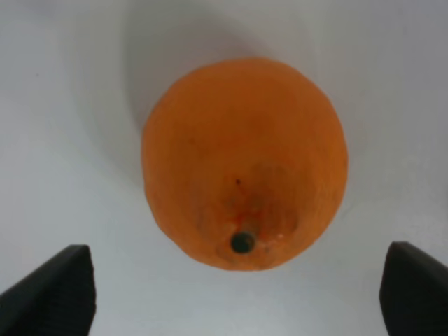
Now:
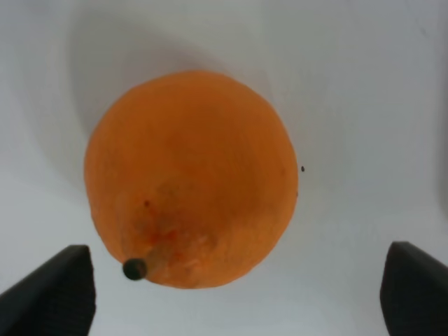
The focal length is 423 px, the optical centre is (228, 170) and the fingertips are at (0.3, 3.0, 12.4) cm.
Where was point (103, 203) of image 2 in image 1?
[176, 179]
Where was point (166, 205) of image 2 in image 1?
[255, 184]
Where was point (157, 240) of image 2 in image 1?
[243, 218]
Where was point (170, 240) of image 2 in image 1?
[257, 219]
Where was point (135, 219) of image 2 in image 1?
[224, 196]
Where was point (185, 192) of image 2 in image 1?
[273, 172]
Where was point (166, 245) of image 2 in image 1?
[256, 223]
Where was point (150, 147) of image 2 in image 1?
[237, 126]
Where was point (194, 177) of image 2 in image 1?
[281, 159]
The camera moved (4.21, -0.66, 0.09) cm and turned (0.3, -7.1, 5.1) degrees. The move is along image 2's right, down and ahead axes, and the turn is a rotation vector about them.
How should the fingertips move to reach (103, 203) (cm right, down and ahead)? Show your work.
In image 1: (176, 179)
Lens distortion: small
With the camera's turn undone = (176, 179) rotated by (-0.3, 7.1, -5.1) degrees = (230, 183)
Parallax in x = 230 − 103 = 127 px
Pixels from centre = 230 − 228 = 2 px
Depth = (focal length × move right − pixels from centre × move ahead) / parallax = (423 × 4.21 − 2 × 0.09) / 127 = (1780.83 − 0.18) / 127 = 1780.65 / 127 = 14.0 cm
Right of the camera = (x − centre x) × depth / focal length = (103 − 228) × 14.0 / 423 = -4.1 cm
Down from the camera = (y − centre y) × depth / focal length = (203 − 170) × 14.0 / 423 = 1.1 cm
Offset = (right, down, depth) − fingertips = (-4.1, 1.1, 14.0) − (0.3, 3.0, 12.4) = (-4.4, -1.9, 1.6) cm
Is that point where the fingertips would close? no
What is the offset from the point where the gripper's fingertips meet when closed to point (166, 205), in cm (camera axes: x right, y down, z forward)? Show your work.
In image 1: (255, 184)
Lens distortion: small
With the camera's turn undone = (255, 184) rotated by (-0.3, 7.1, -5.1) degrees = (310, 182)
Parallax in x = 310 − 166 = 144 px
Pixels from centre = 310 − 228 = 82 px
Depth = (focal length × move right − pixels from centre × move ahead) / parallax = (423 × 4.21 − 82 × 0.09) / 144 = (1780.83 − 7.38) / 144 = 1773.45 / 144 = 12.3 cm
Right of the camera = (x − centre x) × depth / focal length = (166 − 228) × 12.3 / 423 = -1.8 cm
Down from the camera = (y − centre y) × depth / focal length = (205 − 170) × 12.3 / 423 = 1.0 cm
Offset = (right, down, depth) − fingertips = (-1.8, 1.0, 12.3) − (0.3, 3.0, 12.4) = (-2.1, -2.0, -0.1) cm
Is that point where the fingertips would close? no
